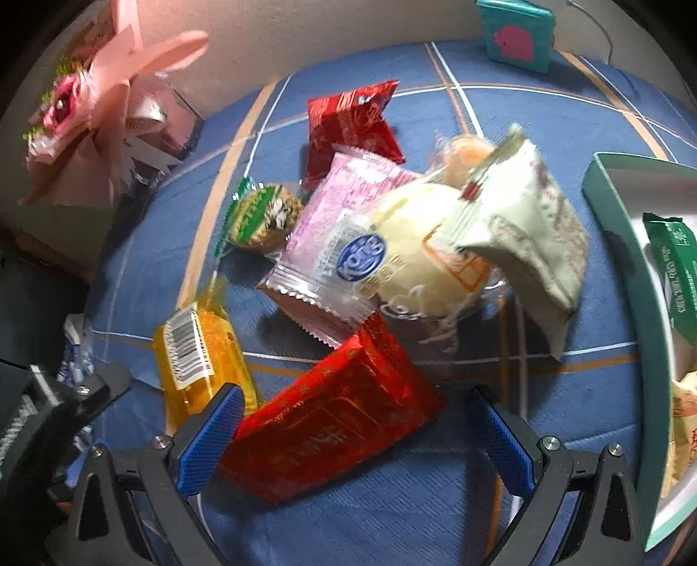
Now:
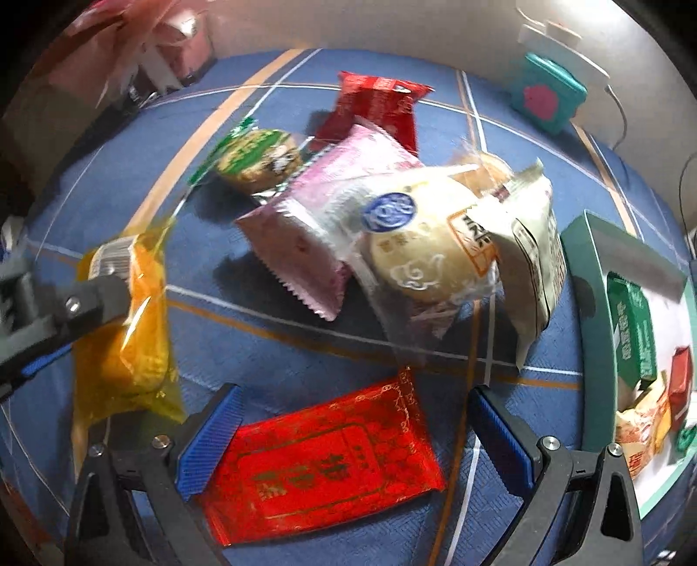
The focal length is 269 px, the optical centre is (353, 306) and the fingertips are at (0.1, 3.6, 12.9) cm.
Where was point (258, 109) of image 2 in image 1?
[252, 163]
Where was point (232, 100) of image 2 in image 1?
[229, 160]
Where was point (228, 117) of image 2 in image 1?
[230, 179]
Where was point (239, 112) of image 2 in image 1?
[238, 171]
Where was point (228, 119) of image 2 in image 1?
[231, 181]
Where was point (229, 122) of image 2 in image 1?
[233, 184]
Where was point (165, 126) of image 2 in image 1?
[180, 203]
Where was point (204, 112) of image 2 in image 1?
[208, 180]
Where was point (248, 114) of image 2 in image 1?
[245, 171]
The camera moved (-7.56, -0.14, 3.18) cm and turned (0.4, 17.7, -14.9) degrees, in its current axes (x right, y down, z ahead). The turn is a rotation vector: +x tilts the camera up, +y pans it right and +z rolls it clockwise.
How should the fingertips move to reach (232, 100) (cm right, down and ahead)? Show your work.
Same point in image 1: (229, 160)
Lens distortion: too large to triangulate
Depth by eye ≈ 14.7 cm
Right of the camera ≈ -9.4 cm
Down from the camera ≈ -16.0 cm
From the fingertips = (right, down, depth) − fingertips = (-9.4, -16.0, 14.7) − (0.1, 3.6, 12.9) = (-9.5, -19.6, 1.8) cm
Between the fingers? no
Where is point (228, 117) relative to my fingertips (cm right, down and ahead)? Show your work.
Same point in image 1: (230, 179)
Lens distortion: too large to triangulate
Depth by eye ≈ 13.9 cm
Right of the camera ≈ -8.8 cm
Down from the camera ≈ -13.3 cm
From the fingertips = (right, down, depth) − fingertips = (-8.8, -13.3, 13.9) − (0.1, 3.6, 12.9) = (-8.9, -16.9, 1.0) cm
Between the fingers? no
